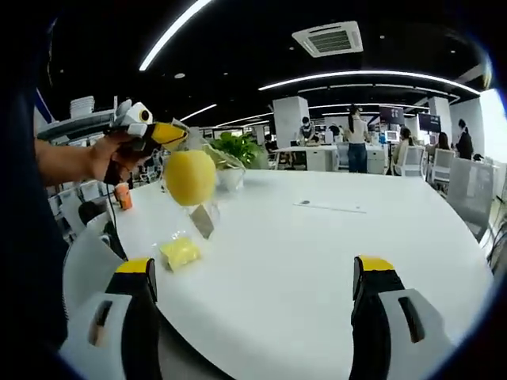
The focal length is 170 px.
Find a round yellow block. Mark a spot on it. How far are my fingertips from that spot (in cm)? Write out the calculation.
Where the fingertips would meet: pixel (268, 254), depth ≈ 12.8 cm
Round yellow block: pixel (190, 176), depth ≈ 18.7 cm
Ahead = object depth − fingertip depth = 18.7 − 12.8 = 5.9 cm
Right of the fingertips ≈ -8.7 cm
Down from the fingertips ≈ -6.7 cm
Total distance = √(ahead² + right² + down²) = √(5.9² + (-8.7)² + (-6.7)²) = 12.5 cm
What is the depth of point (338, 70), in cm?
280.1
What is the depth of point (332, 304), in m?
0.202
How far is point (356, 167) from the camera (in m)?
2.355
